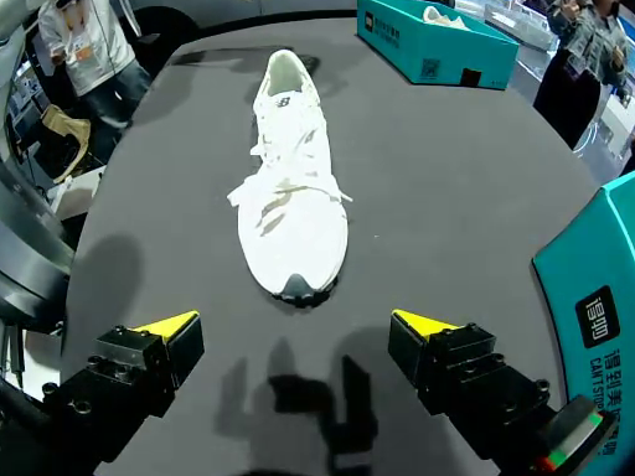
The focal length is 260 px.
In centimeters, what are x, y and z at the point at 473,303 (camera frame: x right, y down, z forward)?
(16.1, 6.9, 23.1)

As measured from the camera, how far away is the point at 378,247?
269 millimetres

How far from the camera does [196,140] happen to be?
37.3cm

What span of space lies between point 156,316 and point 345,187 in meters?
0.26

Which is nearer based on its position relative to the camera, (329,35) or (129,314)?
(129,314)

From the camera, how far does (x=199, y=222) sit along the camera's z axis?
0.29 m

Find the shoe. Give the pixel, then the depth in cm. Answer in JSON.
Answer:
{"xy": [294, 172], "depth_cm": 21.4}

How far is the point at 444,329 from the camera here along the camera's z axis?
0.09 m

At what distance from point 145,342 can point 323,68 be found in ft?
1.92

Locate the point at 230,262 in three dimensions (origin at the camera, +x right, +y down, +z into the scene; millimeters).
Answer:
(-91, 26, 265)

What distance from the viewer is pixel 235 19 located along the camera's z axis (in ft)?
5.89

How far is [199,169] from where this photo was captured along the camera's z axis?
33.8 cm

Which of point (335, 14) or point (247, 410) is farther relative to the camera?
point (335, 14)

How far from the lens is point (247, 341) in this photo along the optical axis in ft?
0.73

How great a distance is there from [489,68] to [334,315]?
2.013ft

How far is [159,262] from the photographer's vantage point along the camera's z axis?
0.869 ft

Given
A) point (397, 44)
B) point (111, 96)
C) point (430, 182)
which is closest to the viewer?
point (430, 182)

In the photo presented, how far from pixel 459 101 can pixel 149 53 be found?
8.884 feet
